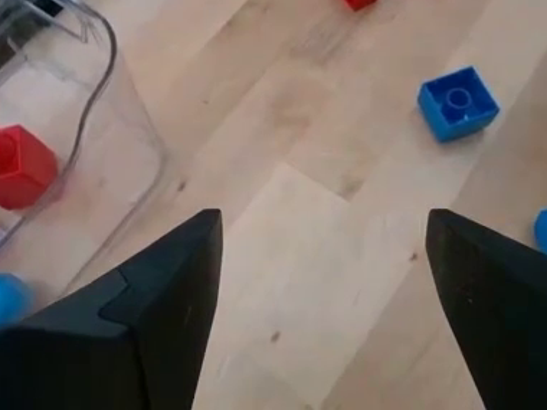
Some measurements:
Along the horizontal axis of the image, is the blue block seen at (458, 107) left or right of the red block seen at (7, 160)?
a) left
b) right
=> b) right
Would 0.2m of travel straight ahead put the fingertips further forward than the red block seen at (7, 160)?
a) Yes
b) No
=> a) Yes
